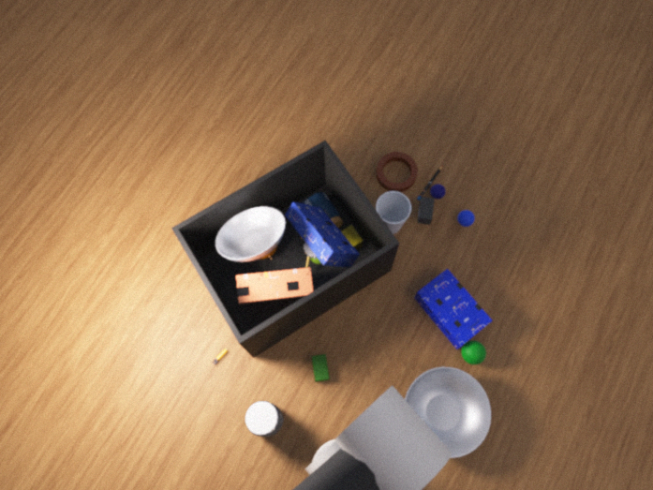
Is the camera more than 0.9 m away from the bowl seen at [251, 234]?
Yes.
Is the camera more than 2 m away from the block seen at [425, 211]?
No.
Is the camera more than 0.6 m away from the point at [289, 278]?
Yes.
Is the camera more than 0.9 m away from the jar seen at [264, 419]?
Yes.
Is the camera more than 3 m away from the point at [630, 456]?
No.
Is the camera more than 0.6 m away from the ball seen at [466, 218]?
Yes.
